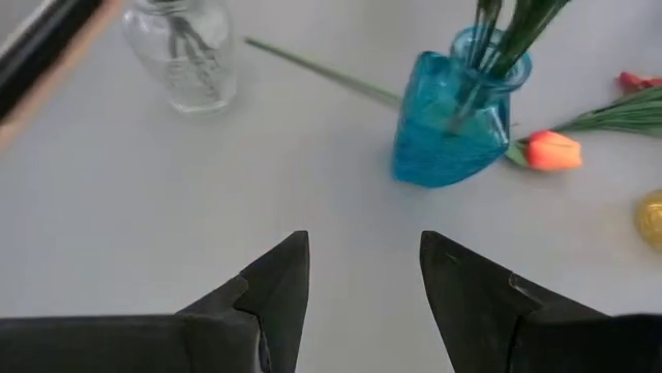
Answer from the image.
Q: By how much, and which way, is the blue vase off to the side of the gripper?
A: It's 6.2 cm right.
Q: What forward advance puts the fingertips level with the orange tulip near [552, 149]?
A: 18.7 cm forward.
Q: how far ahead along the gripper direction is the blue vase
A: I'd say 10.8 cm.
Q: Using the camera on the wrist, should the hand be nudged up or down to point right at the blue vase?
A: Up, in the camera frame.
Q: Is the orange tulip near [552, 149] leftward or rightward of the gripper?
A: I'm going with right.
